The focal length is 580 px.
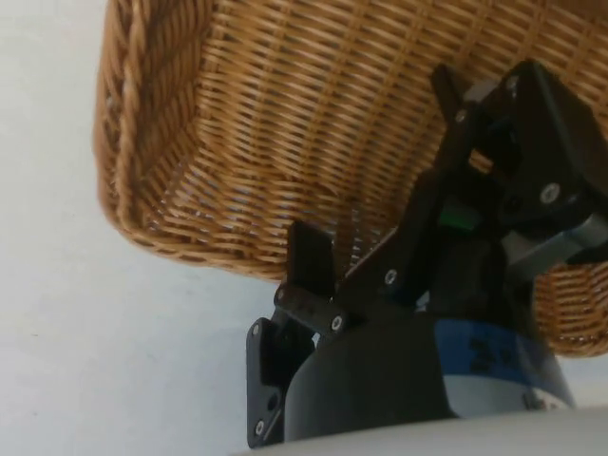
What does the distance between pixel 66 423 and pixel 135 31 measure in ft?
1.34

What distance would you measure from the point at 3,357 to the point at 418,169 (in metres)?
0.34

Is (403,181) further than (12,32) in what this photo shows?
Yes

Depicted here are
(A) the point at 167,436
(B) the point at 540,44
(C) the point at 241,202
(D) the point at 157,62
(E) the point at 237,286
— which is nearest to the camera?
(D) the point at 157,62

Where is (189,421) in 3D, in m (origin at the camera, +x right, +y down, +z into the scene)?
(-0.100, 0.158, 0.500)

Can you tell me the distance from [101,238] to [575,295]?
0.29 m

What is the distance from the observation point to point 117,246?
361 mm

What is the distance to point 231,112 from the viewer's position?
28.3 centimetres

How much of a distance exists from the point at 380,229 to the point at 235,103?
0.11 metres

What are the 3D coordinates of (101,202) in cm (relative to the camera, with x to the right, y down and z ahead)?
(-9.3, -1.6, 26.3)

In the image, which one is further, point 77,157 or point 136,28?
point 77,157

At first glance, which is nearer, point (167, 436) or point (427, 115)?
point (427, 115)

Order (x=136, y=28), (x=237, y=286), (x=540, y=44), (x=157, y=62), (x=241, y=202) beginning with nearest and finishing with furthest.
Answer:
(x=136, y=28) < (x=157, y=62) < (x=540, y=44) < (x=241, y=202) < (x=237, y=286)

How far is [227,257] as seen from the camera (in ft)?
0.95

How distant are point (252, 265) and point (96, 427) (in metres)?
0.31

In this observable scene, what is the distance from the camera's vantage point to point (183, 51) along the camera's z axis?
0.800 ft

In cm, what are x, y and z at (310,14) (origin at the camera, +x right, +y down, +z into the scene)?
(0.2, -9.7, 25.2)

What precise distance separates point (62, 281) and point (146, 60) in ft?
0.71

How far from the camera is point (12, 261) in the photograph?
37.2 centimetres

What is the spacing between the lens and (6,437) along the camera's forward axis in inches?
20.73

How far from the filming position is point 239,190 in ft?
1.00

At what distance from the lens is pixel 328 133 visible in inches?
11.47

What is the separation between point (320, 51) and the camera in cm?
26.4
